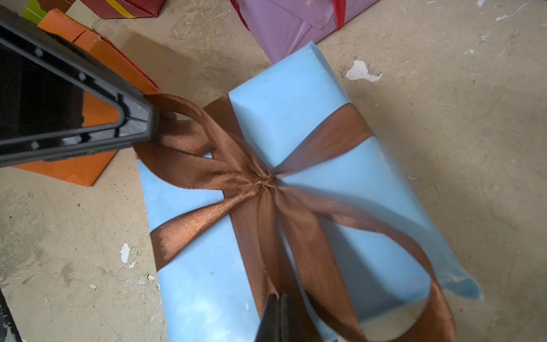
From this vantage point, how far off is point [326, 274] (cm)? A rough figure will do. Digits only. 9
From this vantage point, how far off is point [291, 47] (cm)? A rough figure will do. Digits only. 22
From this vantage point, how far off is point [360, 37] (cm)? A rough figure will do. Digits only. 22
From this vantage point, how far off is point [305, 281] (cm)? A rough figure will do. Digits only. 9
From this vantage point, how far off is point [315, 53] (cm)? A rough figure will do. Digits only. 13
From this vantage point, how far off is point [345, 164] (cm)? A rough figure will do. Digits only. 11
